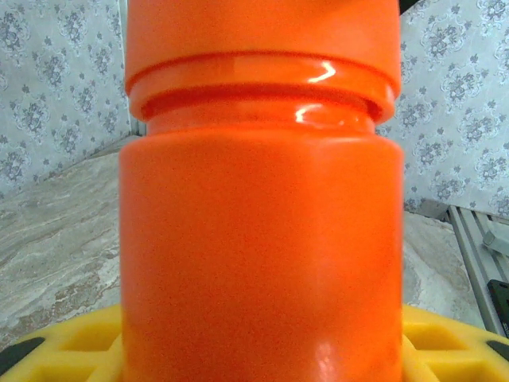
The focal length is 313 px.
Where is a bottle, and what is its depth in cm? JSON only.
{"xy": [258, 239], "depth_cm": 4.6}
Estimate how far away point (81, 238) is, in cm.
43.6
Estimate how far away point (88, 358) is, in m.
0.06
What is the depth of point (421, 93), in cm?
56.4
